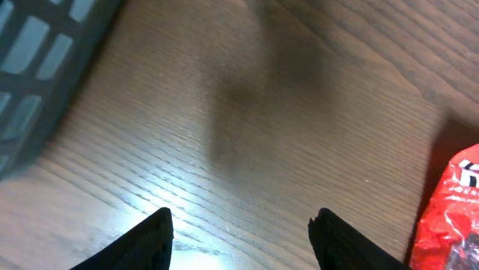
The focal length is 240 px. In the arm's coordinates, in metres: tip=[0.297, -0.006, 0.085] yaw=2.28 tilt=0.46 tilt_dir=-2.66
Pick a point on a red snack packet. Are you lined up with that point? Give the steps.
Red snack packet: pixel (446, 242)
Where the gripper would land: (226, 177)
Offset right in the picture ≈ 0.168 m
Offset up in the picture ≈ -0.048 m
Picture right, in the arm's axes = (cos(yaw), sin(yaw)) = (cos(2.28), sin(2.28)) = (-0.651, 0.759)
Picture up, in the arm's axes = (-sin(yaw), cos(yaw)) = (-0.759, -0.651)
Move = offset right * picture right + offset up * picture up = 0.168 * (-0.651, 0.759) + (-0.048) * (-0.759, -0.651) = (-0.073, 0.159) m
Goal = tip + move = (0.297, -0.006) + (-0.073, 0.159) = (0.224, 0.153) m
Distance to move = sqrt((-0.073)^2 + 0.159^2) = 0.175 m
Lined up (within 0.02 m)? 0.175 >= 0.02, so no
